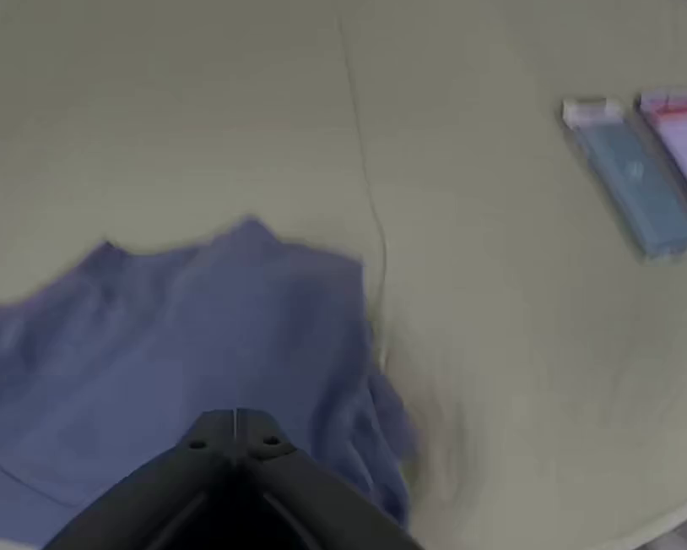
Euclidean distance the point at (333, 34) to the point at (161, 166) (millimetres): 218
the point at (161, 166) z-depth (millimetres): 319
the point at (214, 433) distance from lens (millimetres): 98
the point at (376, 78) distance from the point at (214, 433) (millimetres): 351
the point at (338, 14) distance from viewpoint (millimetres): 439
camera-to-point at (333, 34) distance (millimetres): 415
the point at (376, 78) depth (from camera) (millimetres): 382
